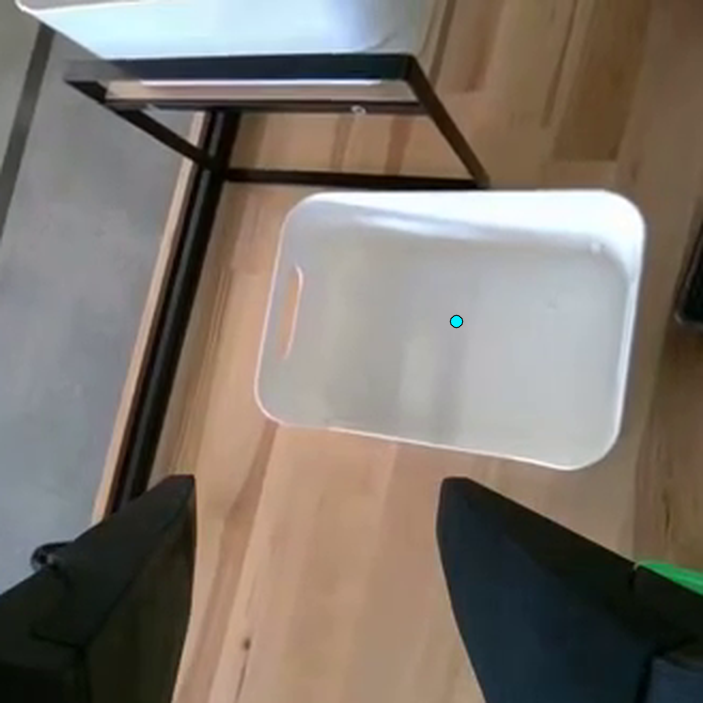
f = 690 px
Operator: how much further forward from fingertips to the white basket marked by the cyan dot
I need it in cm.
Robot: Approximately 33.5cm.
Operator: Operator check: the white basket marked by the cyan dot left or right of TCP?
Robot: It's right for the white basket marked by the cyan dot.
